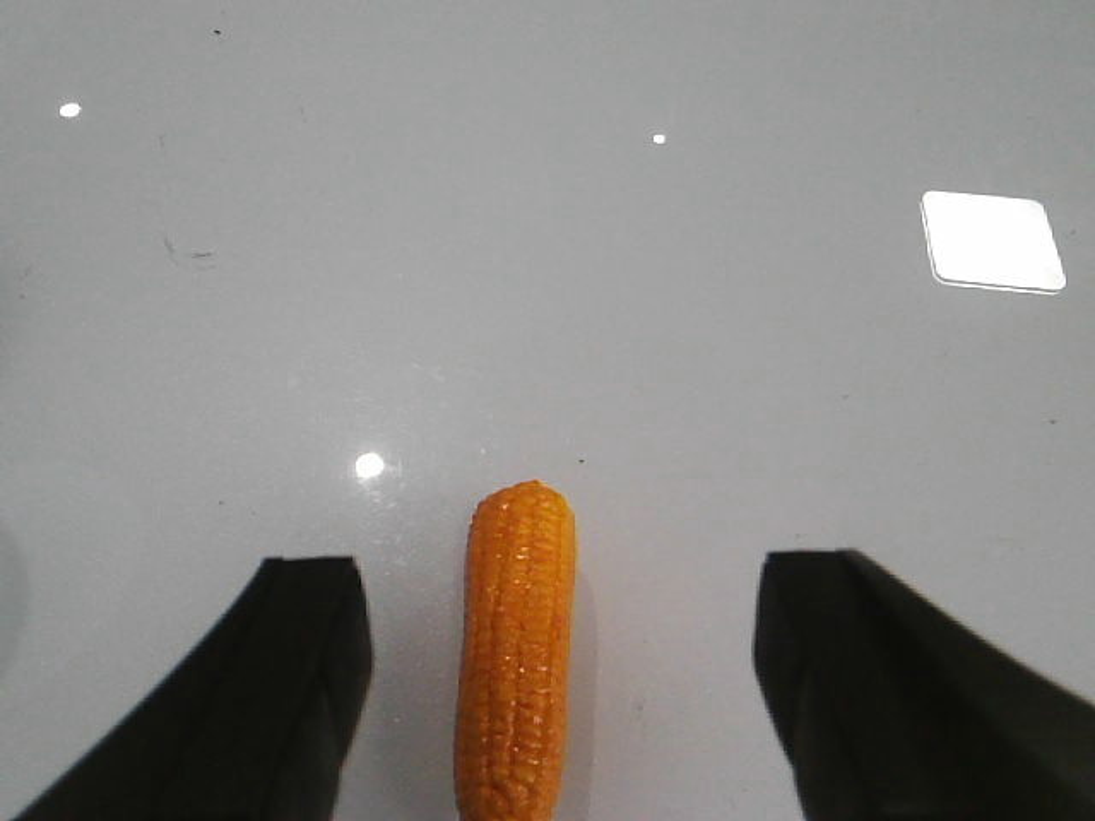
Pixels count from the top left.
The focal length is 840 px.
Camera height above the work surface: 13.3 in
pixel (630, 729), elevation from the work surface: 0.0 in
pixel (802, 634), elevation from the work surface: 9.7 in
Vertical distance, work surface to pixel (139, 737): 10.1 in
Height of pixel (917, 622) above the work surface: 10.0 in
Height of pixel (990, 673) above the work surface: 10.2 in
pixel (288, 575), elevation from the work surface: 9.6 in
